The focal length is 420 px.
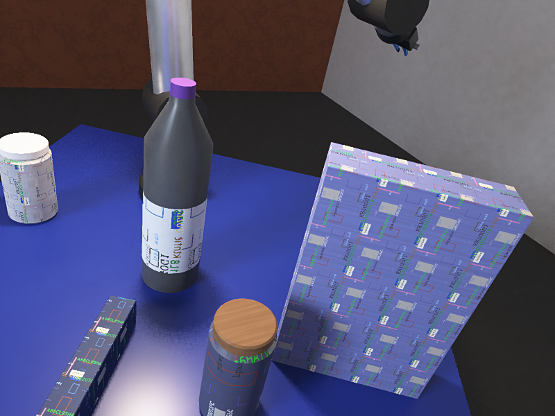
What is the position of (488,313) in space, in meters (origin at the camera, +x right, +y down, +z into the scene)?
(0.928, 0.466, 1.849)

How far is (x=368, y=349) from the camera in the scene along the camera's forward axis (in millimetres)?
529

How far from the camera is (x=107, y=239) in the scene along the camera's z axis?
70.8cm

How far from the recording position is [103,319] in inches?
20.42

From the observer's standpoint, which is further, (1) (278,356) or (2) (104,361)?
(1) (278,356)

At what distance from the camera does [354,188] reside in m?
0.41

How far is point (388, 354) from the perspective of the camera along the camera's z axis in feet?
1.73

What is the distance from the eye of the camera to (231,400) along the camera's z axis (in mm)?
445

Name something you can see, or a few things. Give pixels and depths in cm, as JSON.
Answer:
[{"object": "box", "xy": [393, 267], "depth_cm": 45.7}, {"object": "jar", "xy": [28, 177], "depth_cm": 65.1}, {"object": "bottle", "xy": [175, 191], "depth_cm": 53.7}]

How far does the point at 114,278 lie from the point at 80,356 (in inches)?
7.07

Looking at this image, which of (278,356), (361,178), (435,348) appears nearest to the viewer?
(361,178)

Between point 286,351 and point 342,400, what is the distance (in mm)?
93

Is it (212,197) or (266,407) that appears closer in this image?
(266,407)

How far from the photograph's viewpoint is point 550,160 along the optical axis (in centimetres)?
234.0

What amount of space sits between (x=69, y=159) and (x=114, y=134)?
15.4cm

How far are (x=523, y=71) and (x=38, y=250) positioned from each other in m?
2.64

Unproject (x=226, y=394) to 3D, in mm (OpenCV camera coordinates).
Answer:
(-54, 196, 441)

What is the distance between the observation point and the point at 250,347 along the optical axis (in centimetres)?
40.5
